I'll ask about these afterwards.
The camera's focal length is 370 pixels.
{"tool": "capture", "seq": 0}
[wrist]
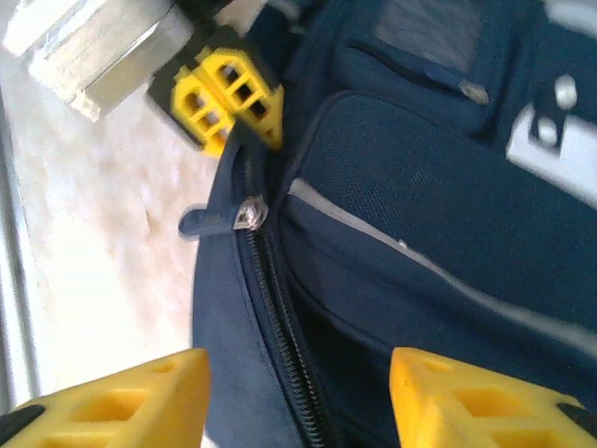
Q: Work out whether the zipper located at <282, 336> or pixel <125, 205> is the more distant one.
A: pixel <125, 205>
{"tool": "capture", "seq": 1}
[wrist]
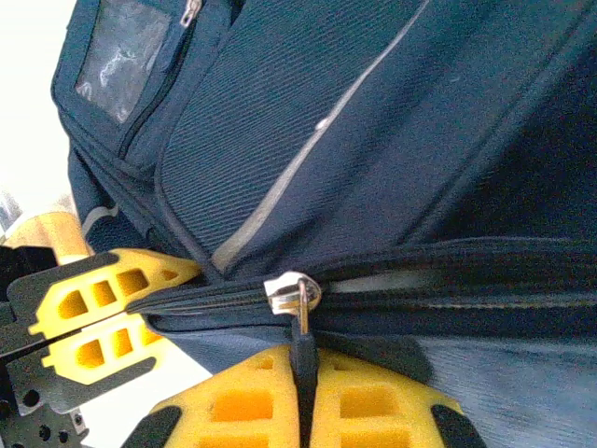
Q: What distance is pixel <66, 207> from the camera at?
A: about 0.377 meters
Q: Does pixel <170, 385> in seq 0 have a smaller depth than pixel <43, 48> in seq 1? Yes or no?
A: yes
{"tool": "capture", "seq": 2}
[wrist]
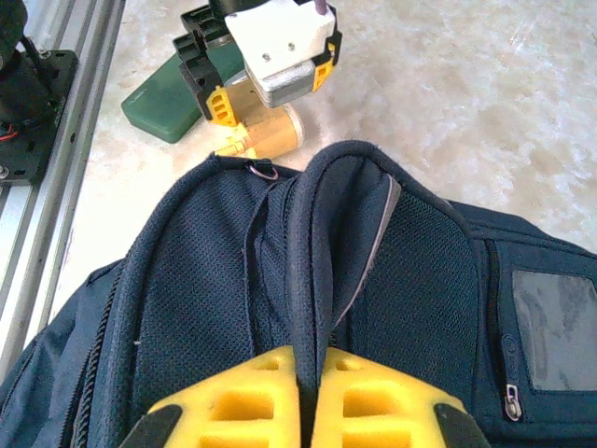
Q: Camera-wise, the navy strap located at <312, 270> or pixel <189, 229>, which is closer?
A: the navy strap located at <312, 270>
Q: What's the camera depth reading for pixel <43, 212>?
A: about 0.364 meters
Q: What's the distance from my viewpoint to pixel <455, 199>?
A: about 0.380 meters
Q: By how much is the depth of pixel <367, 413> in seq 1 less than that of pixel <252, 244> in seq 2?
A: 0.057 meters
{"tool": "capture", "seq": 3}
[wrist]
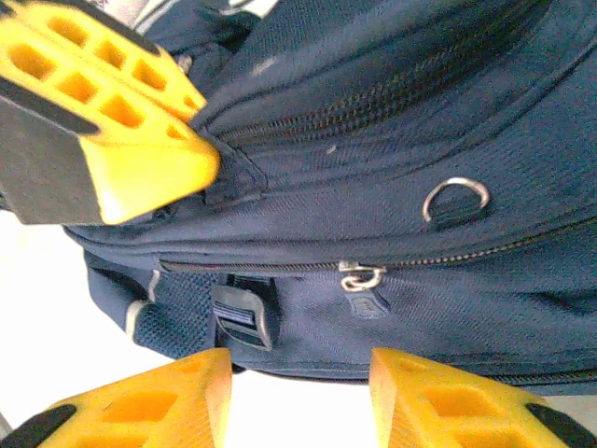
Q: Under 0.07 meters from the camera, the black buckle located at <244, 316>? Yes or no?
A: no
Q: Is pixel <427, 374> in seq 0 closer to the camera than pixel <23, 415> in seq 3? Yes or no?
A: yes
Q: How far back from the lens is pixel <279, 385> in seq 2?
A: about 0.070 meters
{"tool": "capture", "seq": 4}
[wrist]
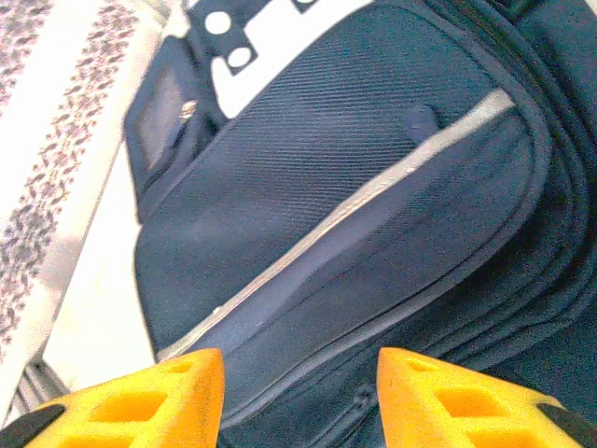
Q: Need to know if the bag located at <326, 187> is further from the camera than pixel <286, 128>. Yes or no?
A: no
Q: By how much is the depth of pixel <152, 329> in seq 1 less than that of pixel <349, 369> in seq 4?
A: 0.037 meters
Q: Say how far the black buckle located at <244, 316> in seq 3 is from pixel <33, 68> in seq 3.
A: about 0.119 meters
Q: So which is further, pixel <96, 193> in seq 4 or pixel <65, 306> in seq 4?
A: pixel <96, 193> in seq 4
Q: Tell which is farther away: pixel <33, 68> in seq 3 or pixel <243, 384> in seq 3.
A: pixel <243, 384> in seq 3
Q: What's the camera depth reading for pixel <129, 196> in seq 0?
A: about 0.276 meters
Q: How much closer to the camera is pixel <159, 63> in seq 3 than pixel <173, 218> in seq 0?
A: 0.155 meters
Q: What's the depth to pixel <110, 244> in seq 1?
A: about 0.239 meters
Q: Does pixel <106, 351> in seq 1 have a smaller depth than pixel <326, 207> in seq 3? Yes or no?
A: no
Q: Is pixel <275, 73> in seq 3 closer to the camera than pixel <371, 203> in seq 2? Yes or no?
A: yes
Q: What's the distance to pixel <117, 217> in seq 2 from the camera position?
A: about 0.361 meters
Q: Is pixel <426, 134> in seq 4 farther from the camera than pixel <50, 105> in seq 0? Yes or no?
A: no
